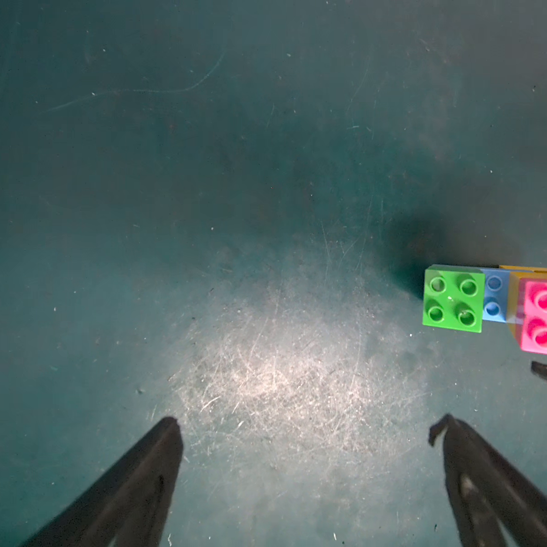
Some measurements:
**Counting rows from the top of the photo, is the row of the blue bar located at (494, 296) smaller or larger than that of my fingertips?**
The row number is smaller for the blue bar located at (494, 296).

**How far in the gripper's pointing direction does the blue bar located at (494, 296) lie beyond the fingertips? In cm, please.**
9.2 cm in the pointing direction.

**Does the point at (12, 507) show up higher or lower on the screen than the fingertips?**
The point at (12, 507) is lower in the photo.

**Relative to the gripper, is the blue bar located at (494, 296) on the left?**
No.

